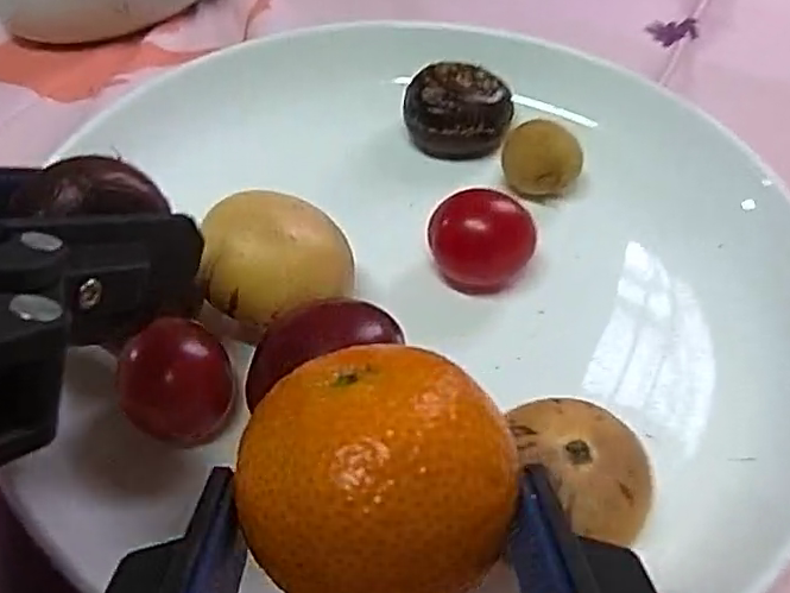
If the camera focused exactly on the mandarin located at [377, 466], would the red tomato located at [482, 235] be blurred because it lies in front of the focus or behind the focus?
(A) in front of the focus (B) behind the focus

B

Which of the red tomato located at [482, 235] or the mandarin located at [377, 466] could a straight wire from the camera reach using the shorter length?
(A) the red tomato (B) the mandarin

B

